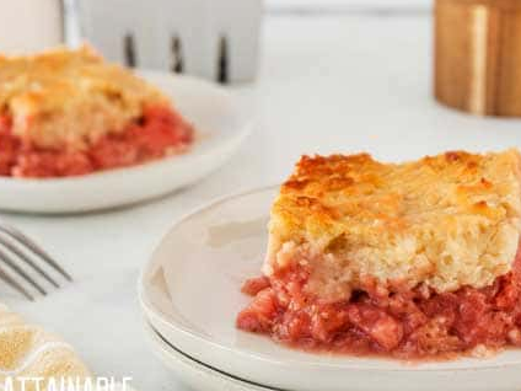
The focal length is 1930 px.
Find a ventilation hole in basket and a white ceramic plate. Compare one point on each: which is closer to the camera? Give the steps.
Ventilation hole in basket: at (223, 60), depth ~ 96.5 cm
White ceramic plate: at (238, 252), depth ~ 68.1 cm
Comparison: 68.1 < 96.5
Answer: white ceramic plate
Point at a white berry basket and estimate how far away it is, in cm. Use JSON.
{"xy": [173, 11], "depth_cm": 94.3}
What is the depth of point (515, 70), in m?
0.900
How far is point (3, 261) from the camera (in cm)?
71.2
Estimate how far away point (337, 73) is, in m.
0.991
